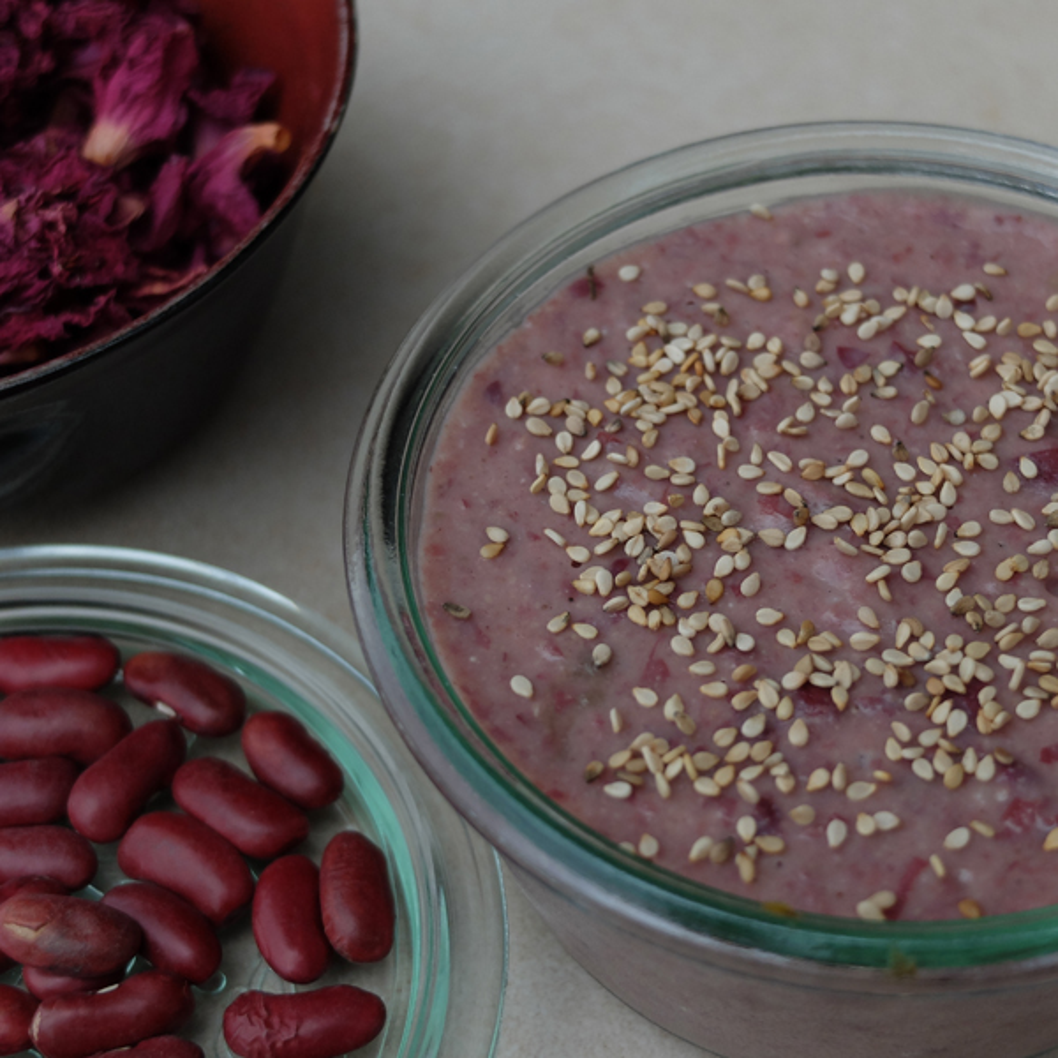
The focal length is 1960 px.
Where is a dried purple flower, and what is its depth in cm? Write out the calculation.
Position in the image: (143, 92)
Endpoints: (104, 164), (180, 20)
Span in pixels = √((180 - 104)² + (164 - 20)²) = 163 px
True span ≈ 2.1 cm
Depth = focal length × true span / span in pixels = 1960 × 2.1 / 163 = 25.3 cm
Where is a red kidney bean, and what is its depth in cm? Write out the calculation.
Position in the image: (187, 863)
Endpoints: (129, 829), (251, 896)
Span in pixels = √((251 - 129)² + (896 - 829)²) = 139 px
True span ≈ 1.7 cm
Depth = focal length × true span / span in pixels = 1960 × 1.7 / 139 = 24.0 cm
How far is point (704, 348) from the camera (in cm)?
23.8
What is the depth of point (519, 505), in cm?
23.0
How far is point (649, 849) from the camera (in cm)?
20.7
